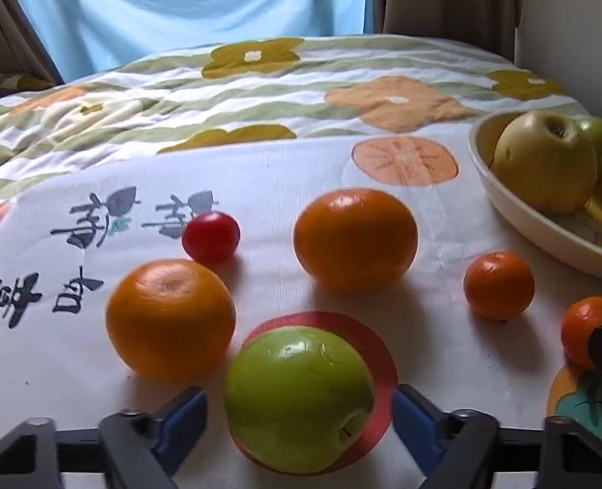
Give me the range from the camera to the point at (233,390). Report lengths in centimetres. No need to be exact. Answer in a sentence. The camera is separated from the point at (233,390) by 13 cm.
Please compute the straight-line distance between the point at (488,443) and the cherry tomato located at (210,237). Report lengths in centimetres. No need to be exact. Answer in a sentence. The actual distance between the point at (488,443) and the cherry tomato located at (210,237) is close to 18 cm.
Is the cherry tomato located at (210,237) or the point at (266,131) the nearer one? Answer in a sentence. Between the cherry tomato located at (210,237) and the point at (266,131), the one more in the foreground is the cherry tomato located at (210,237).
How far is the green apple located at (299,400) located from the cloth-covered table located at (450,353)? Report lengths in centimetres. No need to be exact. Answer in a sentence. The distance from the green apple located at (299,400) to the cloth-covered table located at (450,353) is 10 cm.
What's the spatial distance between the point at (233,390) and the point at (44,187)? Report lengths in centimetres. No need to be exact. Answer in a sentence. The distance separating the point at (233,390) and the point at (44,187) is roughly 31 cm.
